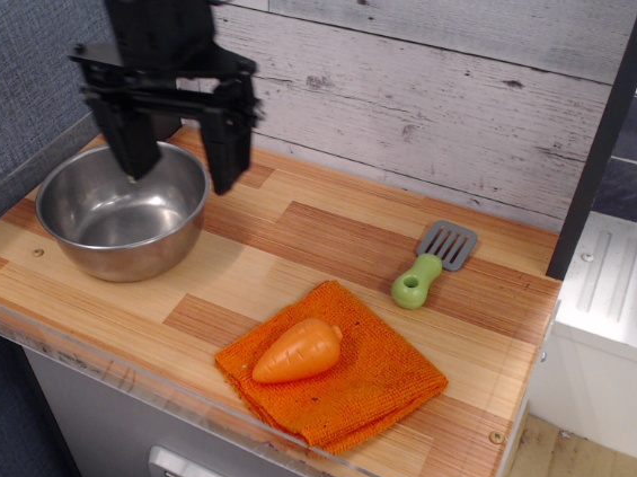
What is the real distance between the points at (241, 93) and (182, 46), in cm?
3.5
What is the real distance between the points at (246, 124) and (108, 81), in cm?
7.7
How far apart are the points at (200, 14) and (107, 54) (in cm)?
5.0
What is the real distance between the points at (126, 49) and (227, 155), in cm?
6.6
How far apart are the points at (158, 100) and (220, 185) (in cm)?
5.1
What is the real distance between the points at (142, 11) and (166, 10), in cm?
1.0
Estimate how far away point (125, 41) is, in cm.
31.1
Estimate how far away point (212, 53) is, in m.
0.321
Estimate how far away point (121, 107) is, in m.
0.348
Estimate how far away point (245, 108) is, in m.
0.316
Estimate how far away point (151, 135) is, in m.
0.376
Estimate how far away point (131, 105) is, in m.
0.346
